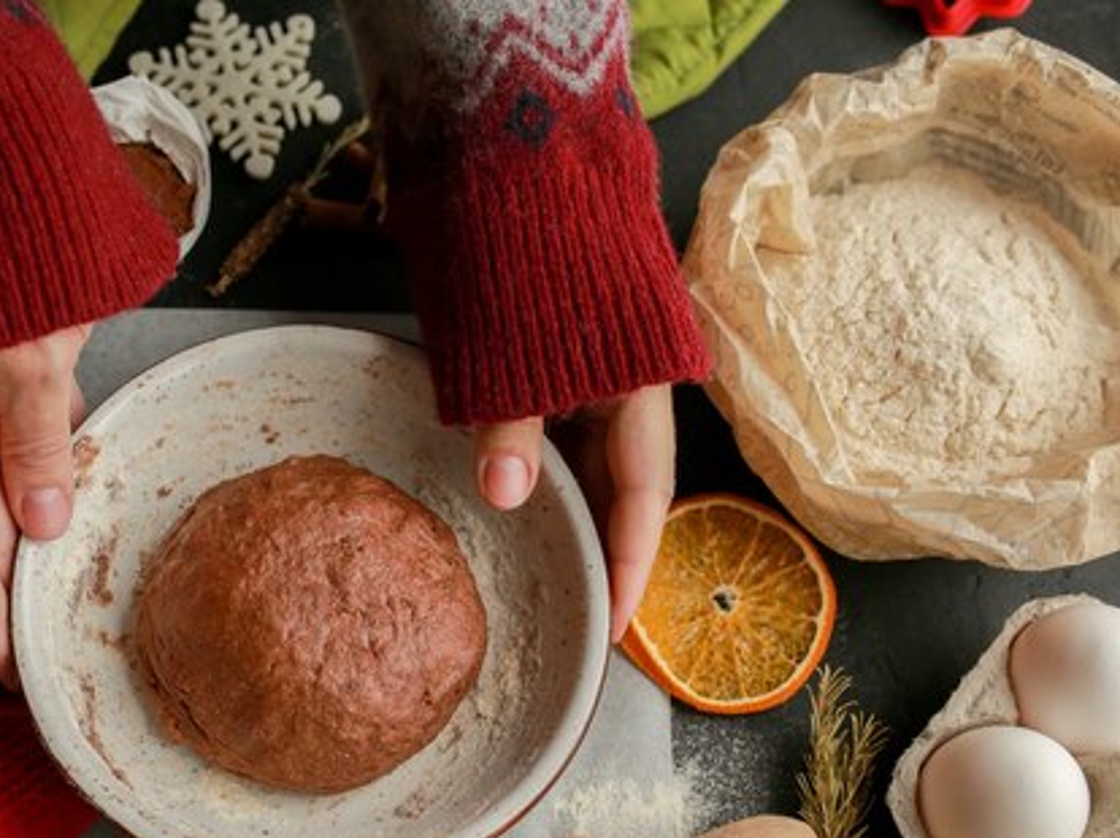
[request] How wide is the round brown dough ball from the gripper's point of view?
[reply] 4.7 in
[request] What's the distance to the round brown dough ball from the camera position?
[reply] 32.0 in
